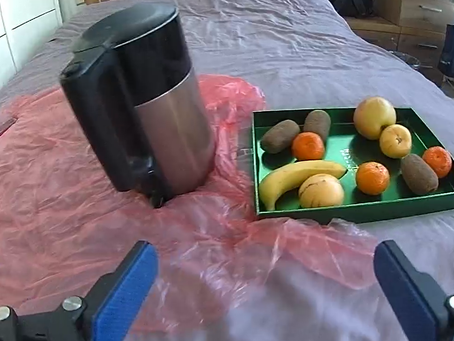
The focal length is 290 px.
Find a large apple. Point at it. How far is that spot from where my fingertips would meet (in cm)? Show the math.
Where the fingertips would meet: pixel (268, 241), depth ≈ 12.9 cm
Large apple: pixel (375, 117), depth ≈ 40.6 cm
Ahead = object depth − fingertip depth = 40.6 − 12.9 = 27.7 cm
Right of the fingertips ≈ 16.5 cm
Down from the fingertips ≈ -10.5 cm
Distance = √(ahead² + right² + down²) = √(27.7² + 16.5² + (-10.5)²) = 33.9 cm
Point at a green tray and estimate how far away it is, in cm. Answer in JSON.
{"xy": [367, 211], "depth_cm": 30.6}
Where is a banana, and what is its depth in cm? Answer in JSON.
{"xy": [297, 177], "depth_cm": 34.6}
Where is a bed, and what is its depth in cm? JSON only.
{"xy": [320, 338], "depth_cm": 21.0}
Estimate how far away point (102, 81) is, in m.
0.214
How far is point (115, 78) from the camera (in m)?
0.230
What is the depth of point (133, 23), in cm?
23.7
